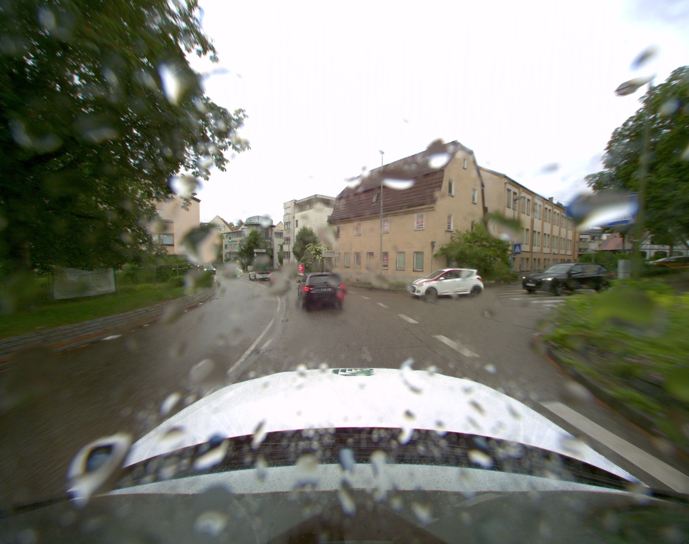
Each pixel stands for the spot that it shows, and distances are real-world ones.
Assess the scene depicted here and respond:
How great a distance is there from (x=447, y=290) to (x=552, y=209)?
38.0m

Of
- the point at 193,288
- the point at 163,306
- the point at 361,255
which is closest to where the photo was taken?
the point at 163,306

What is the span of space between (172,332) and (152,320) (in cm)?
245

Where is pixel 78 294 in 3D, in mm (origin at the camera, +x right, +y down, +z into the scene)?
(-16289, 1419, 15513)

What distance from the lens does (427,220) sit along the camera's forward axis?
64.0ft

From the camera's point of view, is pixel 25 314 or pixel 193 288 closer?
pixel 25 314

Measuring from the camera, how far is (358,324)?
7.36 m

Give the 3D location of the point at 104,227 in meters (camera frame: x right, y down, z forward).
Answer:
(-9.72, -1.70, 10.24)

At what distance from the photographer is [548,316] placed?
18.6ft

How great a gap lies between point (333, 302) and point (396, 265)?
13041 millimetres

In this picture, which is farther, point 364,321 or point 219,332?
point 364,321

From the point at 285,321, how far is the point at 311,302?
1.67 meters

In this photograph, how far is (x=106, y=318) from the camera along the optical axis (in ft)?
24.0

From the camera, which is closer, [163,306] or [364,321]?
[364,321]

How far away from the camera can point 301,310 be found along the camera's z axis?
10160 millimetres

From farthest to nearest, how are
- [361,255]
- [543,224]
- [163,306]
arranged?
1. [543,224]
2. [361,255]
3. [163,306]

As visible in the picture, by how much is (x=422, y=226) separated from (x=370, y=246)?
5.84m

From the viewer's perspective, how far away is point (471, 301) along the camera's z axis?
1168 cm

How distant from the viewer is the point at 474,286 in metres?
13.2

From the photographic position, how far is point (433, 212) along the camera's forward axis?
1918 centimetres

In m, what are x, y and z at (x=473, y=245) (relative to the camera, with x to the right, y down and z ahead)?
(9.64, -1.93, 20.01)

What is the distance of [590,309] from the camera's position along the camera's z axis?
16.5ft

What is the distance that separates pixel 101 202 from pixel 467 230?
20.7m
